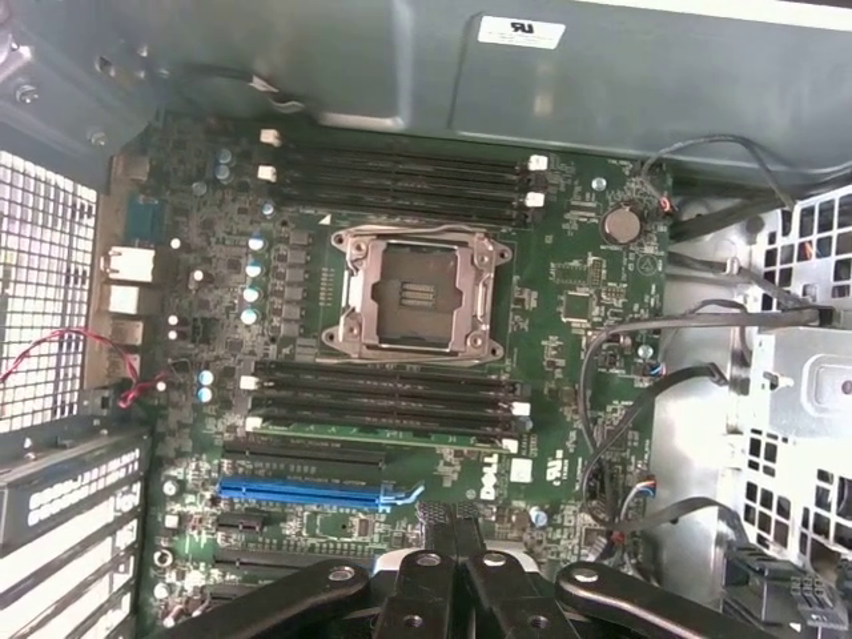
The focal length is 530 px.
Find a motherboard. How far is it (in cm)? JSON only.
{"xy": [382, 302], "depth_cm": 29.8}
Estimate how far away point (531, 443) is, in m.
0.303
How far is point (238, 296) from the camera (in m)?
0.299
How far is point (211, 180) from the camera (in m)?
0.300
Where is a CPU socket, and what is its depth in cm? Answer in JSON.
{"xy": [418, 289], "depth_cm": 30.0}
